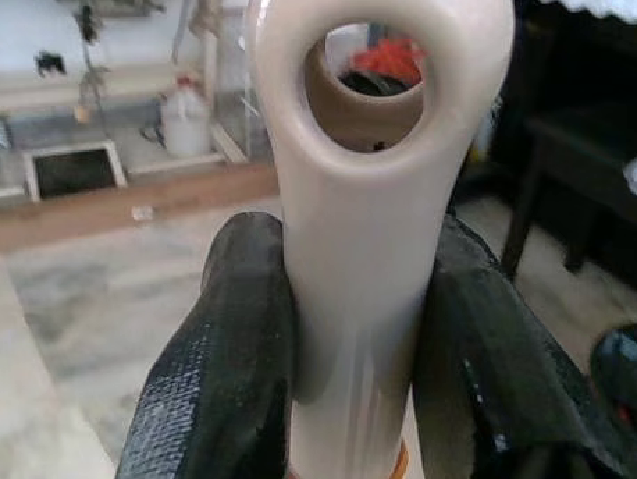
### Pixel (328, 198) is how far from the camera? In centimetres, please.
6.5 centimetres

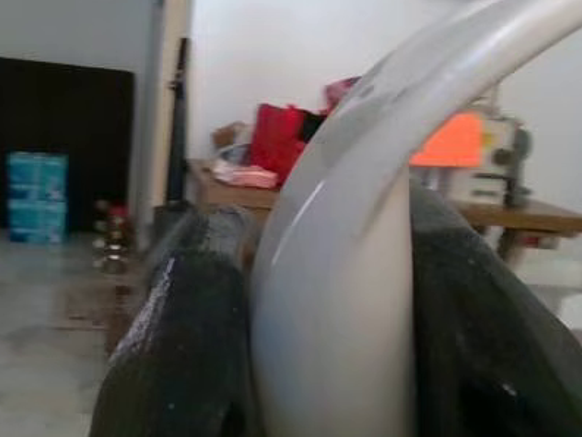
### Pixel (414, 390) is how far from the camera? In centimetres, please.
6.9 centimetres

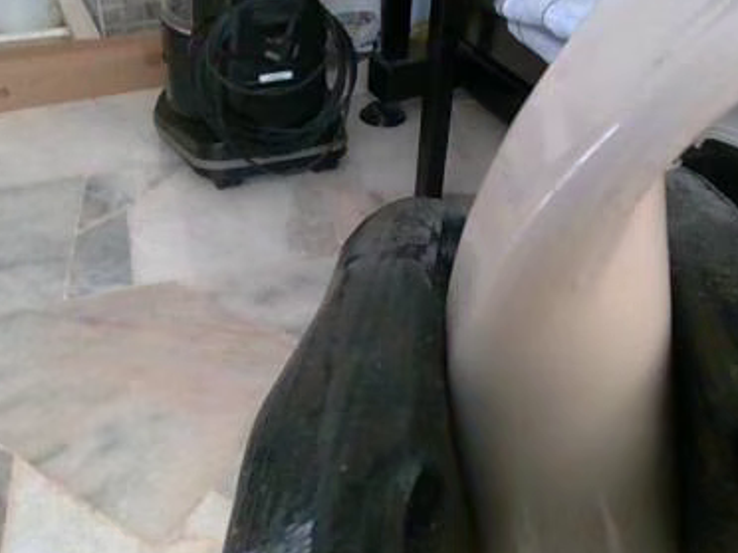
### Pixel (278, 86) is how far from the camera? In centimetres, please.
120.7 centimetres

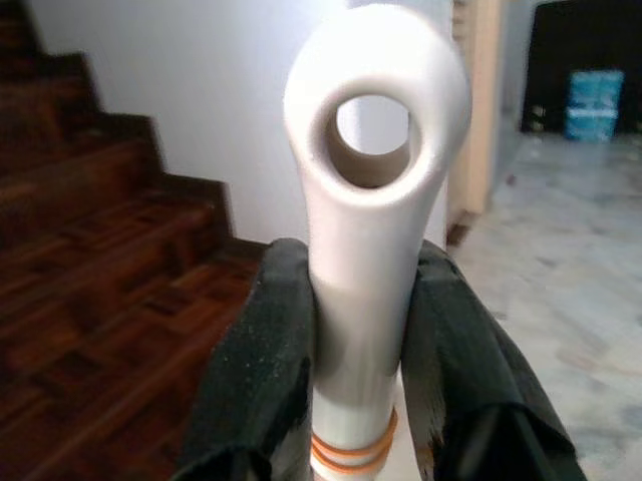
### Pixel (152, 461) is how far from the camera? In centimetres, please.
77.2 centimetres

